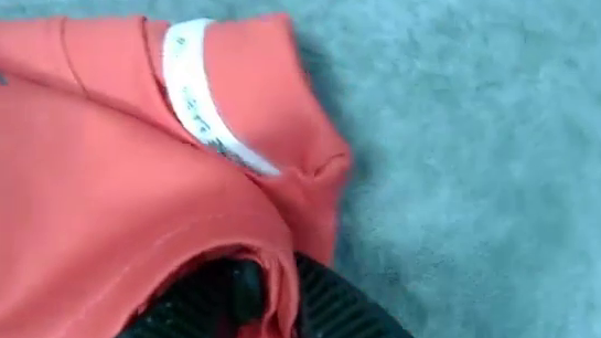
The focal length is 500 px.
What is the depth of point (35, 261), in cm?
12.3
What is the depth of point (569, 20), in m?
0.135
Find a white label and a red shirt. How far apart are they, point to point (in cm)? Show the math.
White label: pixel (199, 96), depth ≈ 11.5 cm
Red shirt: pixel (88, 168), depth ≈ 12.0 cm
Offset in the image plane ≈ 3.2 cm
Depth offset = 12.0 - 11.5 = 0.5 cm
Distance = sqrt(offset in the image plane^2 + depth offset^2) = sqrt(3.2^2 + 0.5^2) = 3.2 cm
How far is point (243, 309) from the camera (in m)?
0.115
